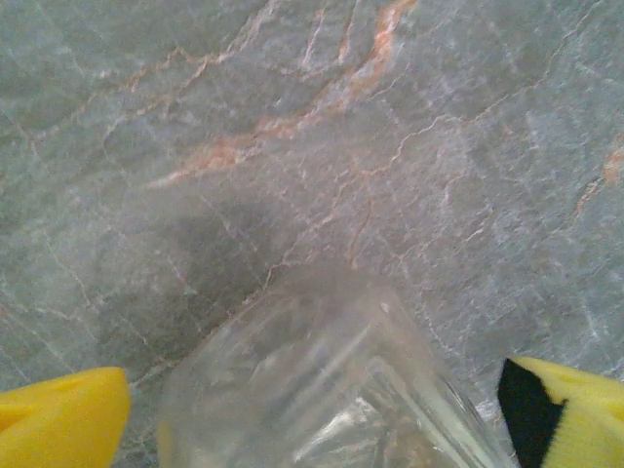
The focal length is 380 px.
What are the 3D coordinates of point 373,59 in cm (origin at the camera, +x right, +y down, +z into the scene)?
(2.4, -6.4, 13.9)

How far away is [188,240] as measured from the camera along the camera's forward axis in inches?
4.97

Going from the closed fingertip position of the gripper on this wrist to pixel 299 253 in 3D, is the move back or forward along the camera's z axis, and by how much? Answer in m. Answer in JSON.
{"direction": "forward", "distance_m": 0.040}

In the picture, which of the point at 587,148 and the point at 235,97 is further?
the point at 587,148

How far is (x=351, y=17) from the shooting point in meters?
0.138

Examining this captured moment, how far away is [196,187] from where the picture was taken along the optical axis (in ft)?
0.416

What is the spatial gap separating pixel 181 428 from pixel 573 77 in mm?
202

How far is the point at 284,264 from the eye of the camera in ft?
0.436

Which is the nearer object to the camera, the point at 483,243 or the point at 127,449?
the point at 127,449

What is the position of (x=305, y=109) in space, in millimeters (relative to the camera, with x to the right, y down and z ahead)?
(-1, -44, 134)

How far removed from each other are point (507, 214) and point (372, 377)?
8.2 centimetres

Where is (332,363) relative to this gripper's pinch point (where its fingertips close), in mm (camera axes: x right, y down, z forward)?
(8, 11, 43)

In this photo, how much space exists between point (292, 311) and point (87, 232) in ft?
0.234

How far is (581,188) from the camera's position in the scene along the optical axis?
158 millimetres

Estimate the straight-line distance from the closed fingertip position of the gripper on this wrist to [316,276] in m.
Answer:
0.046

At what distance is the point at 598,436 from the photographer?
6.2cm

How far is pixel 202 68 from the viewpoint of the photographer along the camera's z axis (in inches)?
5.01

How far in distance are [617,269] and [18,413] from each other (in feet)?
0.682

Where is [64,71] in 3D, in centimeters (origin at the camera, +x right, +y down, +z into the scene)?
(-7.6, -5.1, 11.9)

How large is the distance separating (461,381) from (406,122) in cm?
10.1

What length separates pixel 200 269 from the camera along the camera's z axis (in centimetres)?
12.7

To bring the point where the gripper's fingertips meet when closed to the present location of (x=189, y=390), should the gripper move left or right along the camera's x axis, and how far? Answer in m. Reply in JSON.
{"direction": "left", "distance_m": 0.040}

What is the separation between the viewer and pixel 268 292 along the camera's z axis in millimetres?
132

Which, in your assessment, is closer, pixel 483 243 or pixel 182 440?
pixel 182 440
